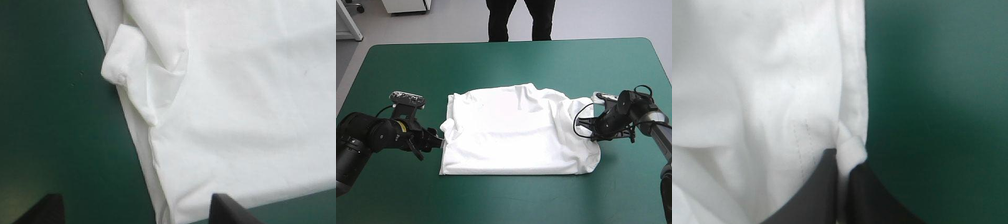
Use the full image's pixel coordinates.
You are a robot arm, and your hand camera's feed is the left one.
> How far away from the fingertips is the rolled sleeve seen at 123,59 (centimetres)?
15.9
